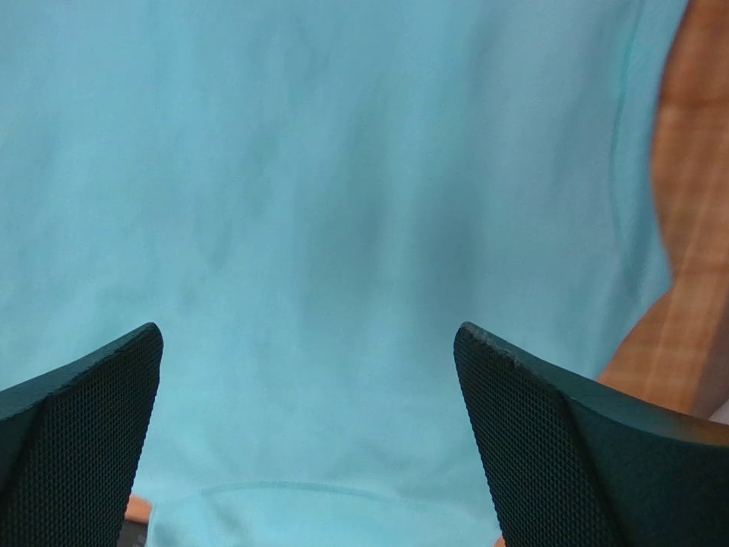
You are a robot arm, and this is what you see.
Between the spot at x=17, y=295 and the spot at x=127, y=477, the one lying at greater depth is the spot at x=17, y=295.
Of the fabric at x=266, y=205 and the spot at x=474, y=362, the one nearer the lens is the spot at x=474, y=362.
In the real scene, the spot at x=408, y=521 and the fabric at x=266, y=205 are separated by 176 millimetres, point to point.
